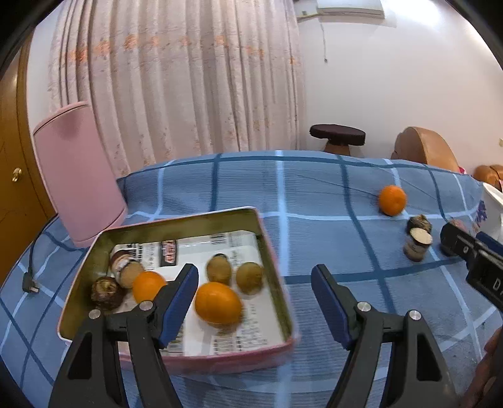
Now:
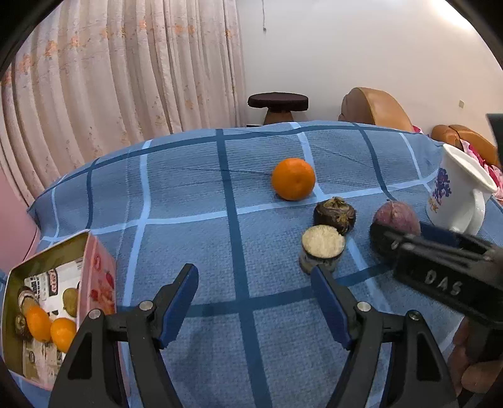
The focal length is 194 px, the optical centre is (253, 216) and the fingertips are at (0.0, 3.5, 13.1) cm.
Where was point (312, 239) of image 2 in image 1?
[417, 233]
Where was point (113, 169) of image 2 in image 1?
[244, 166]
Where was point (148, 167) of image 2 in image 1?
[285, 172]
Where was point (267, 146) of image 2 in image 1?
[372, 174]
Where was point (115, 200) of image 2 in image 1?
[244, 193]
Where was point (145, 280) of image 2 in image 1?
[301, 257]
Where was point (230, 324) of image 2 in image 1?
[372, 286]
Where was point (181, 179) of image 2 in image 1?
[314, 188]
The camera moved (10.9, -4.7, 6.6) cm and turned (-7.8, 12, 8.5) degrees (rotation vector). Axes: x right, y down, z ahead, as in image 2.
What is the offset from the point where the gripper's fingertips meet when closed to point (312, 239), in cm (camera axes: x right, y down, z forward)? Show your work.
Same point in image 1: (417, 233)
Lens distortion: significant, but it mostly cancels in the depth
Corrected for the turn = (417, 233) rotated by (7.8, -12, -8.5) degrees = (357, 188)
Disparity in y = 188 - 239 = -51 px
Pixels from centre = 188 - 216 = -28 px
Depth = (focal length · move down - pixels from centre · move ahead) / disparity = (194 · (-4.7) - (-28) · 6.6) / (-51) = (-911.8 - (-184.8)) / (-51) = -727 / (-51) = 14.3 cm
Right of the camera ≈ 4.6 cm
Down from the camera ≈ 1.8 cm
From the fingertips = (right, down, depth) - fingertips = (4.6, 1.8, 14.3) - (0.0, 3.5, 13.1) = (4.6, -1.7, 1.2) cm
Between the fingers? no
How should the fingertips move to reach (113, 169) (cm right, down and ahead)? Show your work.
Same point in image 1: (244, 166)
Lens distortion: too large to triangulate
Depth ≈ 21.4 cm
Right of the camera ≈ -19.7 cm
Down from the camera ≈ -6.6 cm
From the fingertips = (right, down, depth) - fingertips = (-19.7, -6.6, 21.4) - (0.0, 3.5, 13.1) = (-19.7, -10.1, 8.3) cm
Between the fingers? no
